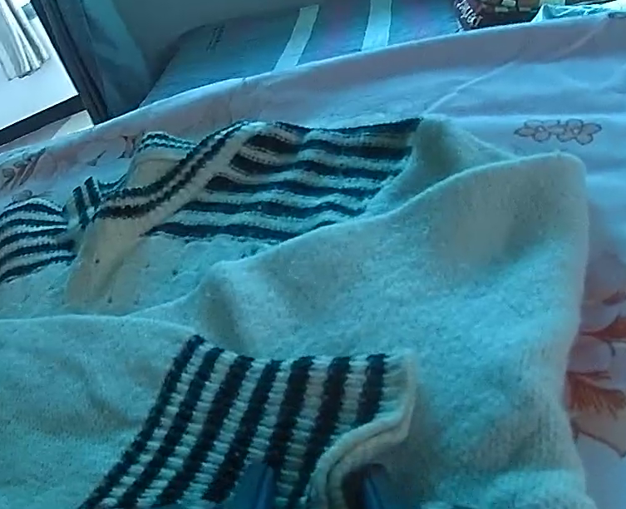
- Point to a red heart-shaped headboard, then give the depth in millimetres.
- Not visible.
- Give the pixel coordinates of the sweater.
- x=376, y=289
- I'm wondering how far the striped sleeve cuff at x=268, y=403 is from point x=137, y=88. A rough figure will do.
- 1806mm.
